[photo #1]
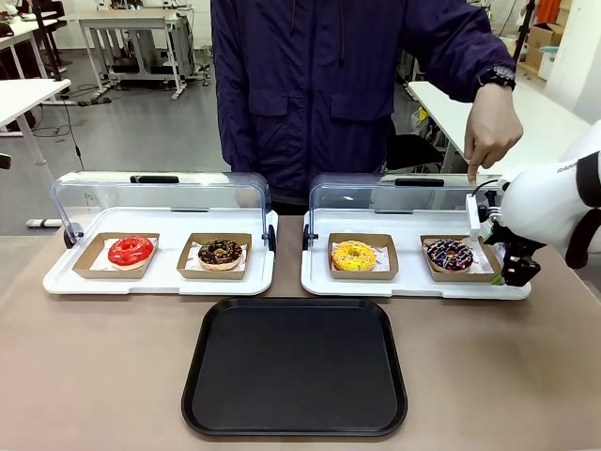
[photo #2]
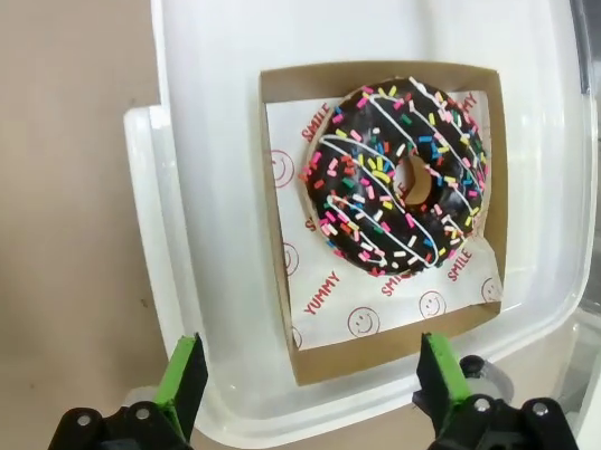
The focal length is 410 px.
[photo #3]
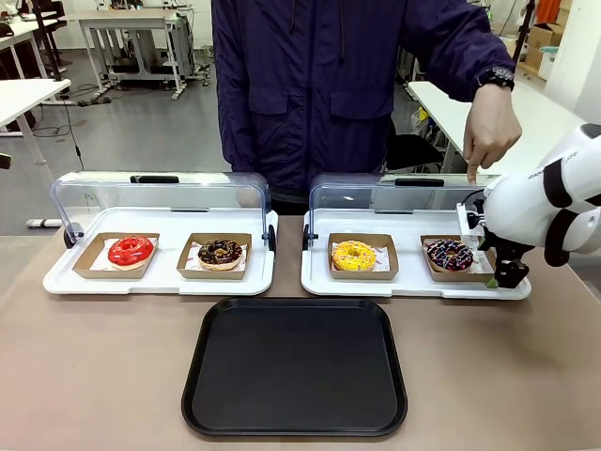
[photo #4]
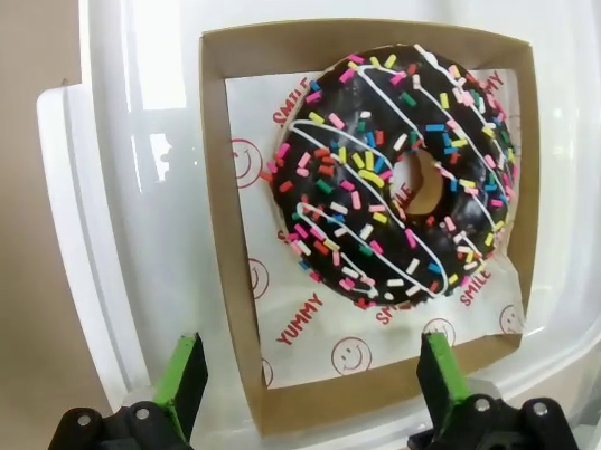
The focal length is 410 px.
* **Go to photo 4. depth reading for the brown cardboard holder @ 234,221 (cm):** 14
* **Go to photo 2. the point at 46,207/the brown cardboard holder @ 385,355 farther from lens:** brown cardboard holder @ 385,355
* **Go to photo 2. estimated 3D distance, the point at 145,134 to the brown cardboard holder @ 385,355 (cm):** 16
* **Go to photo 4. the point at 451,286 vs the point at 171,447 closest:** point at 171,447
